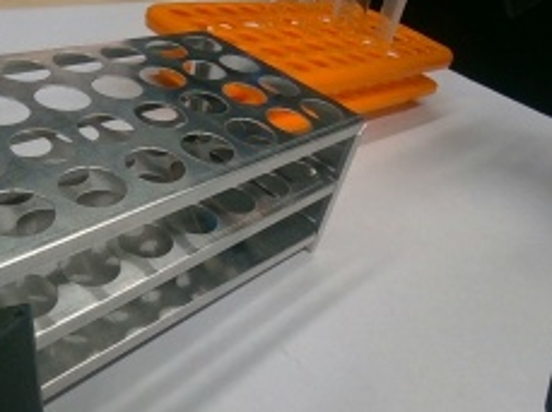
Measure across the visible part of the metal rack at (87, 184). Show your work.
Physical size ≈ 12.5 cm
Opposite edges: (20, 55), (59, 392)
Apparent size = √((59 − 20)² + (392 − 55)²) = 339 px
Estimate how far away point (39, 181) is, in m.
0.14
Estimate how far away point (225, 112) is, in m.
0.20
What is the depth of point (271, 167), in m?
0.19
